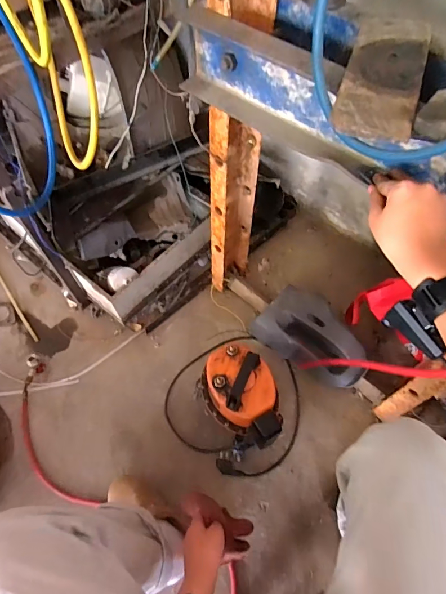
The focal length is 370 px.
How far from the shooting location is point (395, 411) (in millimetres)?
808

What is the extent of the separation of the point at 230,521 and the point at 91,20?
3.001 feet

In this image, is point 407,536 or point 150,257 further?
point 150,257

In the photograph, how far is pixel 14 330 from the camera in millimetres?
1041

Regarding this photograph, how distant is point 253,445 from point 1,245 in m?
0.962

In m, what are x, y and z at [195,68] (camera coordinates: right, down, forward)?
(-0.044, -0.363, 0.610)

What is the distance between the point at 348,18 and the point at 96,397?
91.5cm

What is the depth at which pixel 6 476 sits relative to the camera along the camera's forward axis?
2.731 ft

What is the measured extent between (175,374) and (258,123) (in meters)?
0.641

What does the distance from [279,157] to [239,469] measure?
919 millimetres

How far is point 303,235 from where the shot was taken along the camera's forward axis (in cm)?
118.7

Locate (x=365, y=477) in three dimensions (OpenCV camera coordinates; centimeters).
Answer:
(18.0, 22.7, 45.5)

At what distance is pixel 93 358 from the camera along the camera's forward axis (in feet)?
3.297

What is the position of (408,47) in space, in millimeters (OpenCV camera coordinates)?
(223, -299, 454)

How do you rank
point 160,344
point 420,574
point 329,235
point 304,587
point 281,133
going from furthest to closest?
point 329,235 > point 160,344 > point 304,587 > point 281,133 > point 420,574

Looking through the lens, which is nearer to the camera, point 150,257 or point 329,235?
point 150,257

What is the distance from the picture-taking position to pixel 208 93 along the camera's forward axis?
592mm

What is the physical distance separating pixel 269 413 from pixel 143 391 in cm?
36.4

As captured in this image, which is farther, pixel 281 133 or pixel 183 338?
pixel 183 338

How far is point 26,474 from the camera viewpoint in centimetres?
84.2

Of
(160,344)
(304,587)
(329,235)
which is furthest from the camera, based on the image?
(329,235)

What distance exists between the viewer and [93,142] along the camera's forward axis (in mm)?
597

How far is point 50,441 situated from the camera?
890 millimetres
